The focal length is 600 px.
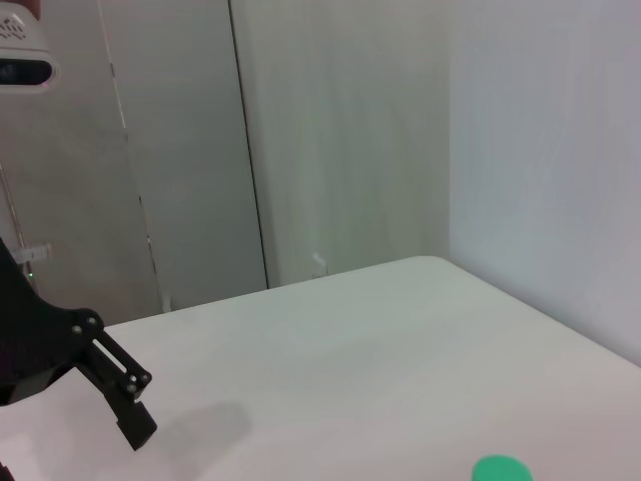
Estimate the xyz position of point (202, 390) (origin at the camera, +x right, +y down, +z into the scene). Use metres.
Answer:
(-0.107, 0.127, 0.525)

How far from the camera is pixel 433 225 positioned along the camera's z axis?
43.03 inches

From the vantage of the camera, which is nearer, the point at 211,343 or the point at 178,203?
the point at 211,343

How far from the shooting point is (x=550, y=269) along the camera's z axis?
61.6 centimetres

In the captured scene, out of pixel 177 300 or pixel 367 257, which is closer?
pixel 367 257

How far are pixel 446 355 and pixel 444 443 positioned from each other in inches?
4.86

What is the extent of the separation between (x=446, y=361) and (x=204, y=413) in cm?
21.5

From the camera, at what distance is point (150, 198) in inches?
82.16

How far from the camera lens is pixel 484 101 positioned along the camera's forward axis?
659mm

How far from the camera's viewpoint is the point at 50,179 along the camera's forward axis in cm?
195.2

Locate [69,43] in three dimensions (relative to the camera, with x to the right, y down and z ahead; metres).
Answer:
(-0.784, -0.606, 1.866)

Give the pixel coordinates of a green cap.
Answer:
[501, 469]

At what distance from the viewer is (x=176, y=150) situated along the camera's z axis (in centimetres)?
206.3

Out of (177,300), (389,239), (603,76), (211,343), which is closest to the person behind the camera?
(603,76)

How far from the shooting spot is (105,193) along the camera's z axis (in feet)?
6.663

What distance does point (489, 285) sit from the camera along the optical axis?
2.280 feet

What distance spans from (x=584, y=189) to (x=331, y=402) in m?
0.296

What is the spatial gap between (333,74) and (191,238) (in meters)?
1.018
